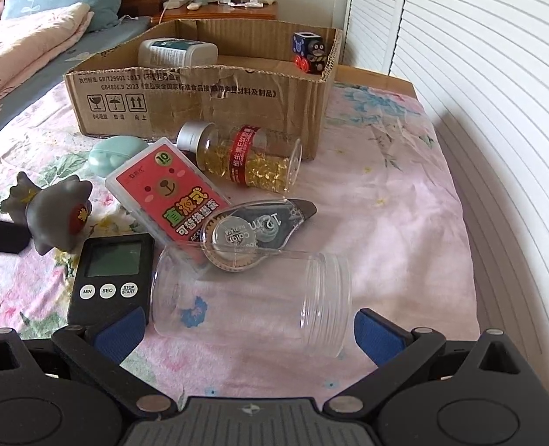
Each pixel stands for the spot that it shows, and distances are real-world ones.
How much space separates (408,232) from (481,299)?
27.2 centimetres

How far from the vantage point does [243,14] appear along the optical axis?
102.1cm

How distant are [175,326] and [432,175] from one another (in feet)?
0.839

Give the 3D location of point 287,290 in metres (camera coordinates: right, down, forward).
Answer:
(0.008, 0.041, 0.195)

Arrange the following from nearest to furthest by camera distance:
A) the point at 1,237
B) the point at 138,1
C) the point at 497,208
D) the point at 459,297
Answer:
the point at 1,237, the point at 459,297, the point at 497,208, the point at 138,1

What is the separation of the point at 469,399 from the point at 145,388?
2.66 inches

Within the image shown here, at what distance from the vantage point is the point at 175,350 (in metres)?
0.163

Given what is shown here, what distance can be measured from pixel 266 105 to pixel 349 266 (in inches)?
5.39

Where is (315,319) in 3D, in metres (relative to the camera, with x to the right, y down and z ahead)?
(0.024, 0.056, 0.182)

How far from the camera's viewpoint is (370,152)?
302 mm

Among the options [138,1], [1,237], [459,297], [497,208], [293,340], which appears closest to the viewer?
[1,237]

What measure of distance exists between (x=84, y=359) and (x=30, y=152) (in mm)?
339

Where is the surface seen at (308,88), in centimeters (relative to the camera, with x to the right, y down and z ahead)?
(2.7, -10.1, 22.8)

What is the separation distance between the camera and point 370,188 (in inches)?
10.42

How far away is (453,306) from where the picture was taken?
19.0 cm

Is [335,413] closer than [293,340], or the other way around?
[335,413]

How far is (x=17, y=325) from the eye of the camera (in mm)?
157

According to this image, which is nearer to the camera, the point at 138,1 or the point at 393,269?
the point at 393,269

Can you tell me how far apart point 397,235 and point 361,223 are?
1.12 inches

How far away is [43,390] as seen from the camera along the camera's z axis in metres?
0.048

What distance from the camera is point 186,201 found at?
0.205 metres

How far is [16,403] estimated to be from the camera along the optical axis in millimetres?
40

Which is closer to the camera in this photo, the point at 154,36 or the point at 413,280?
the point at 413,280
